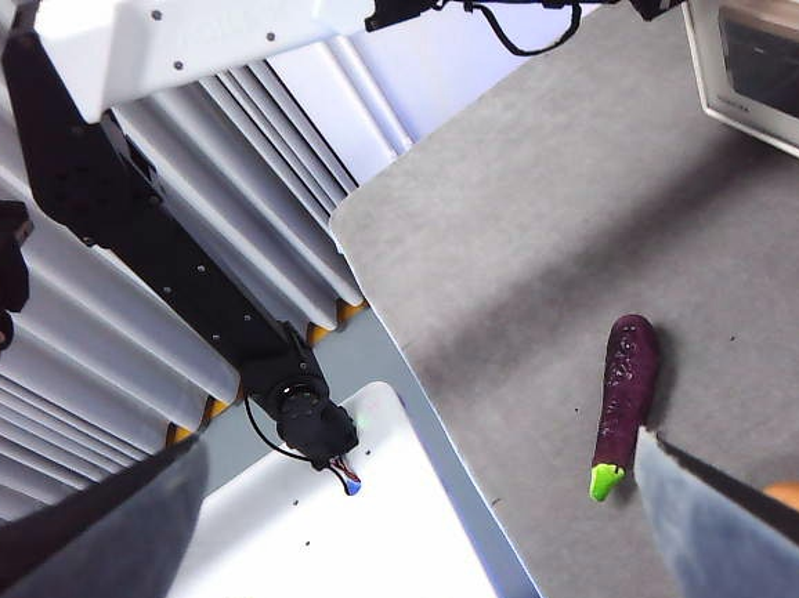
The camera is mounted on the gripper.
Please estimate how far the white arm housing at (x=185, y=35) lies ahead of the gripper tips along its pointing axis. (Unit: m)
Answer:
0.281m
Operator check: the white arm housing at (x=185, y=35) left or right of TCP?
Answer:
left
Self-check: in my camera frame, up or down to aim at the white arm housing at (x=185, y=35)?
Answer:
up
